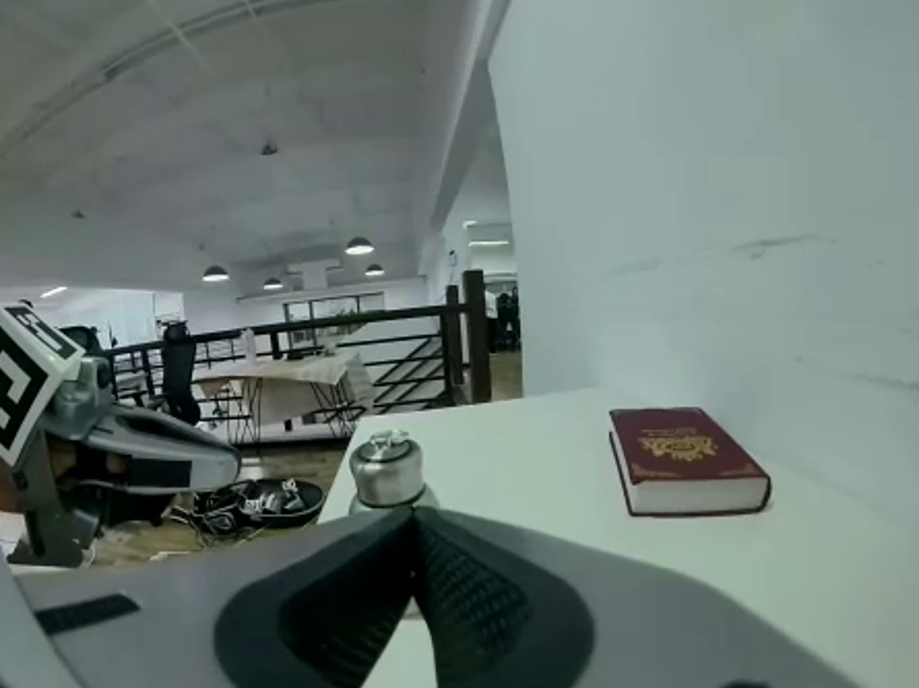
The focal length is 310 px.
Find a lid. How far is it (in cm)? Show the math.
Location: (383, 457)
Endpoints: (352, 472), (422, 467)
Apparent size = sqrt((422 - 352)^2 + (472 - 467)^2) = 70 px
True size: about 4.9 cm
Depth = focal length * true size / apparent size = 310 * 4.9 / 70 = 21.7 cm
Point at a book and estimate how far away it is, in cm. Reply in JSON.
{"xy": [688, 461], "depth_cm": 27.5}
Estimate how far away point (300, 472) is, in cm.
207.2
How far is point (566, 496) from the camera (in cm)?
33.8
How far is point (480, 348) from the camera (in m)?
2.50
